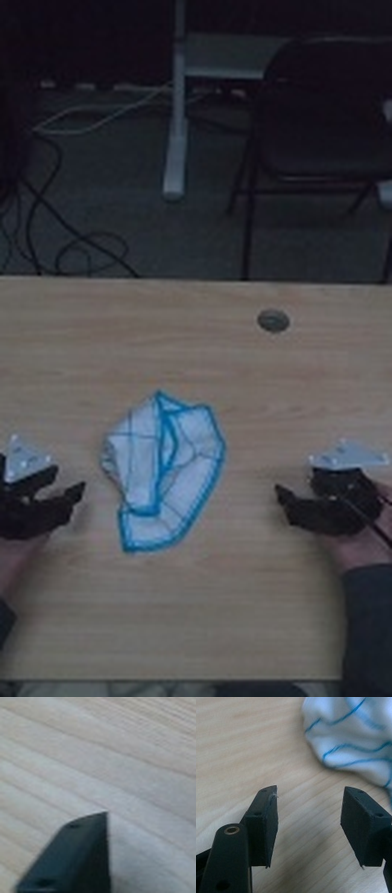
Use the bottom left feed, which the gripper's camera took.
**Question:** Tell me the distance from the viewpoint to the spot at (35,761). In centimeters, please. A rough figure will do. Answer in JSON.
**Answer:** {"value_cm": 14}

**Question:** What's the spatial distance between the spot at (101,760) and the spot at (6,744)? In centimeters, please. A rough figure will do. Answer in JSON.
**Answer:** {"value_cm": 3}

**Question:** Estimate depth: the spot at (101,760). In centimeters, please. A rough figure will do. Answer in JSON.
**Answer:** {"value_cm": 13}

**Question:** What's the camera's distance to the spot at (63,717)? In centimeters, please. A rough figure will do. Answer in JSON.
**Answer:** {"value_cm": 15}

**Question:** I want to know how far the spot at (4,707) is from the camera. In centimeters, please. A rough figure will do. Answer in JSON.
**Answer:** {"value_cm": 15}

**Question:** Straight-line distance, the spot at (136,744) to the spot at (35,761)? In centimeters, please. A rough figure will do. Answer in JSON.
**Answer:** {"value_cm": 3}

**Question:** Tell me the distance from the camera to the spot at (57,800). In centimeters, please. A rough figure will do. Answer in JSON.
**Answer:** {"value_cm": 13}

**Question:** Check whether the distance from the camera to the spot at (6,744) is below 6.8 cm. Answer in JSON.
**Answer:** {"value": false}

